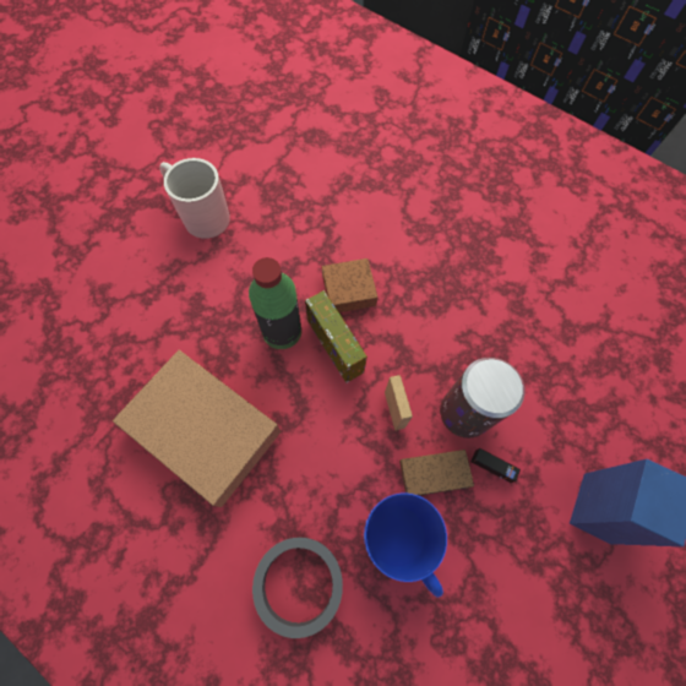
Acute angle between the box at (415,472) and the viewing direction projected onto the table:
79°
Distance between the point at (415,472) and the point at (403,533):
71 mm
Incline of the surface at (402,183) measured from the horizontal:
0°
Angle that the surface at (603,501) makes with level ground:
90°
